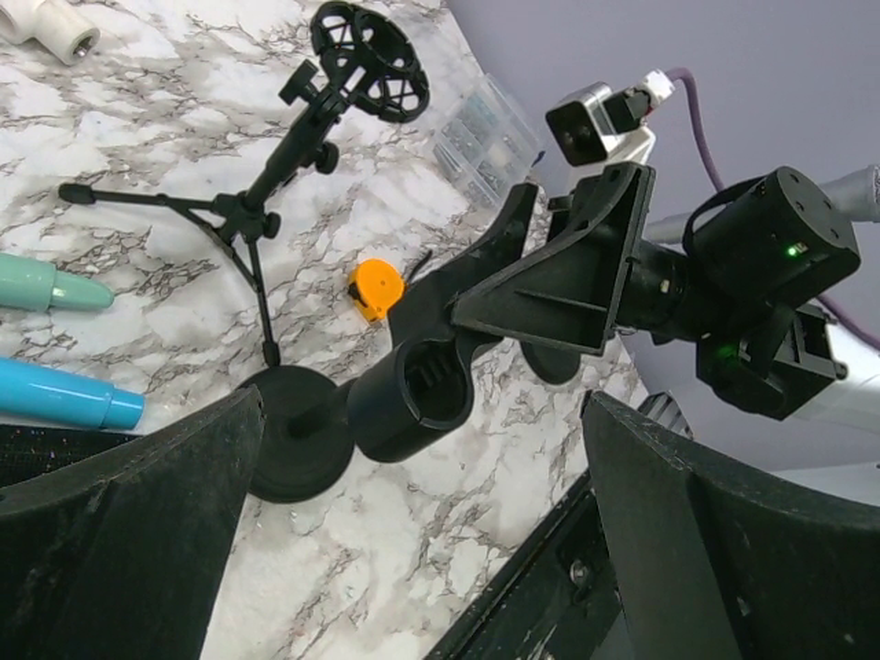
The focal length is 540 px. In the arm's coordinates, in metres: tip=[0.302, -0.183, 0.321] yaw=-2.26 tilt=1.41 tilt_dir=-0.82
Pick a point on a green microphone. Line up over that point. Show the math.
Green microphone: pixel (35, 285)
Spot straight below the gripper: (150, 528)
Error right in the image ≈ -0.107 m
Error up in the image ≈ 0.132 m
Image right, in the arm's axes = (cos(yaw), sin(yaw)) = (cos(-2.26), sin(-2.26)) = (-0.636, -0.772)
Image up, in the arm's axes = (-sin(yaw), cos(yaw)) = (0.772, -0.636)
Move = error right * image right + error up * image up = -0.107 * (-0.636, -0.772) + 0.132 * (0.772, -0.636) = (0.170, -0.001) m
New position = tip + move = (0.302, -0.183) + (0.170, -0.001) = (0.472, -0.184) m
Distance to move = sqrt(0.170^2 + (-0.001)^2) = 0.170 m
Lined up before the move (within 0.02 m)? 0.170 >= 0.02, so no
